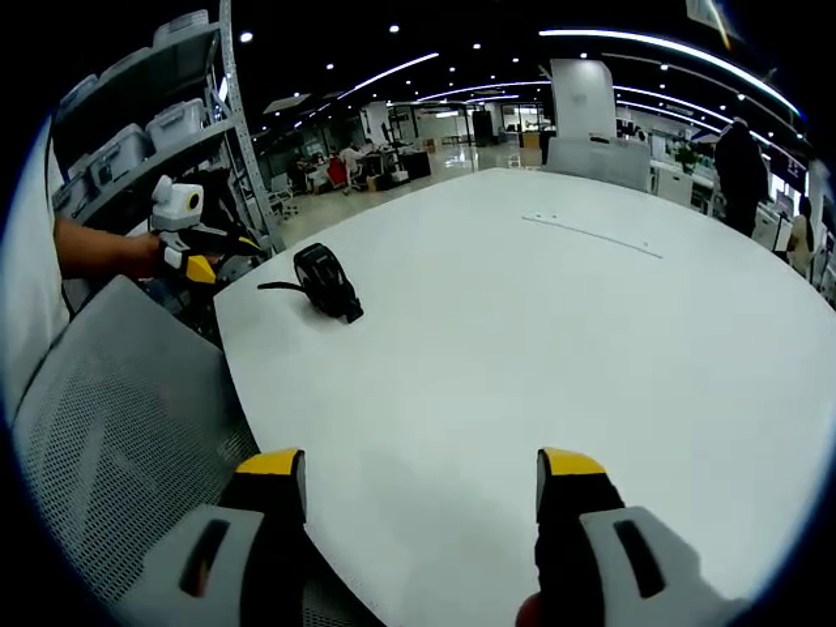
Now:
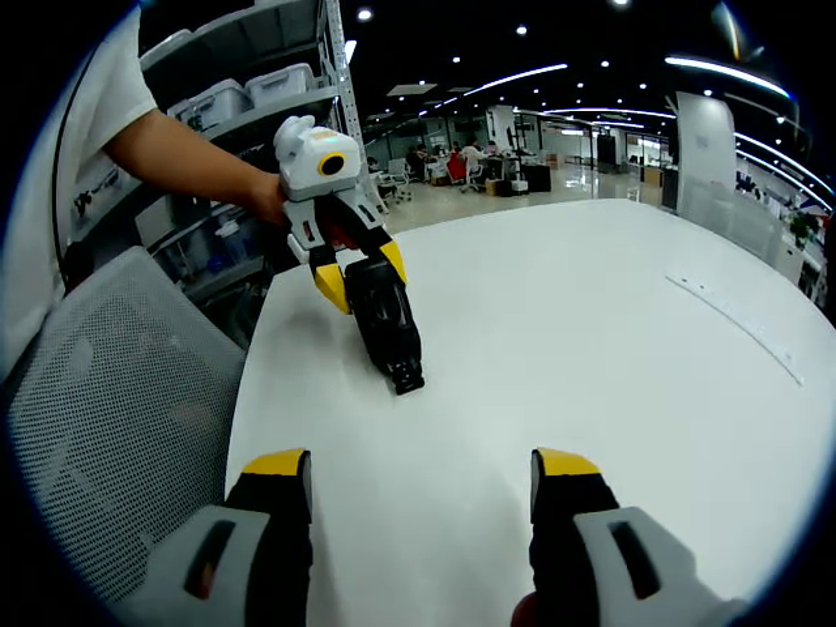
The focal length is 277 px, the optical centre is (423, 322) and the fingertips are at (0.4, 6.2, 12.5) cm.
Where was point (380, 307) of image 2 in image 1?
[326, 269]
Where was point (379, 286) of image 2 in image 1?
[324, 261]
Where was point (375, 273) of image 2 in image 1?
[316, 253]
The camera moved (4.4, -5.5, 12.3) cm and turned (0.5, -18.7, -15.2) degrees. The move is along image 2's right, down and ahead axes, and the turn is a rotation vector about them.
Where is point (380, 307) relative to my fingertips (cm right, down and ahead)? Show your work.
In image 1: (326, 269)
Lens distortion: too large to triangulate
Depth ≈ 20.7 cm
Right of the camera = (x − centre x) × depth ÷ focal length = (380 − 423) × 20.7 ÷ 277 = -3.2 cm
Down from the camera = (y − centre y) × depth ÷ focal length = (307 − 322) × 20.7 ÷ 277 = -1.1 cm
From the fingertips = (right, down, depth) − fingertips = (-3.2, -1.1, 20.7) − (0.4, 6.2, 12.5) = (-3.6, -7.3, 8.2) cm
Would closing now pinch that exact spot? no
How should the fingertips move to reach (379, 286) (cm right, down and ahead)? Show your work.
In image 1: (324, 261)
Lens distortion: too large to triangulate
Depth ≈ 20.8 cm
Right of the camera = (x − centre x) × depth ÷ focal length = (379 − 423) × 20.8 ÷ 277 = -3.3 cm
Down from the camera = (y − centre y) × depth ÷ focal length = (286 − 322) × 20.8 ÷ 277 = -2.7 cm
From the fingertips = (right, down, depth) − fingertips = (-3.3, -2.7, 20.8) − (0.4, 6.2, 12.5) = (-3.7, -8.9, 8.3) cm
Would closing now pinch that exact spot? no
